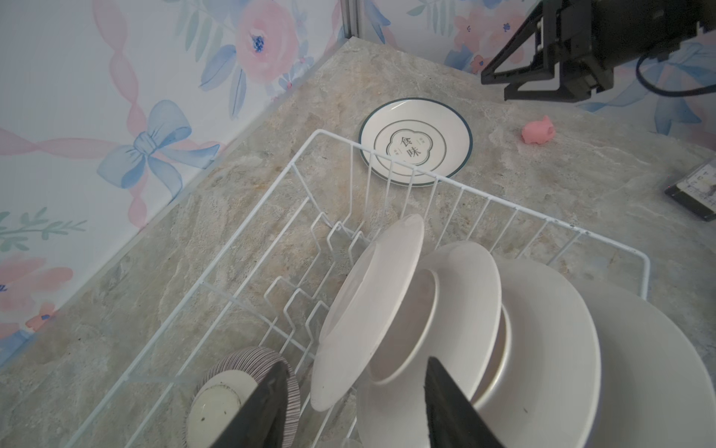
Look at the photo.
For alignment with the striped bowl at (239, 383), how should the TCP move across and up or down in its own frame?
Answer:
100 millimetres left and 130 millimetres down
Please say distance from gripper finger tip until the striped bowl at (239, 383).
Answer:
184 millimetres
